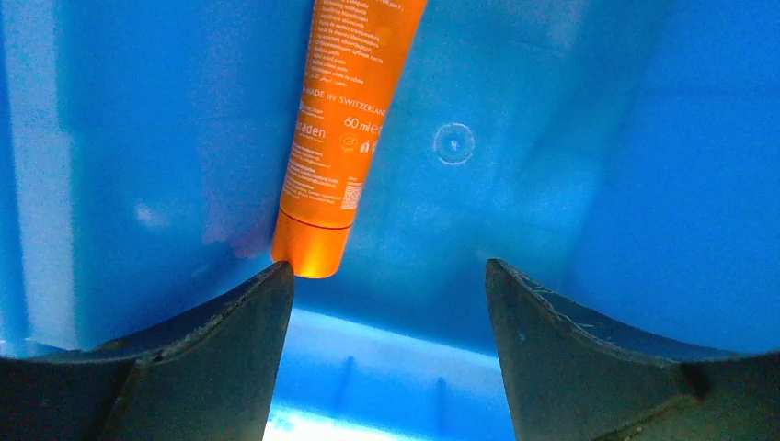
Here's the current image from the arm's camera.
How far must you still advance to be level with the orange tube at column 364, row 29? about 43 millimeters
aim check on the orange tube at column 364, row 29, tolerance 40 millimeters no
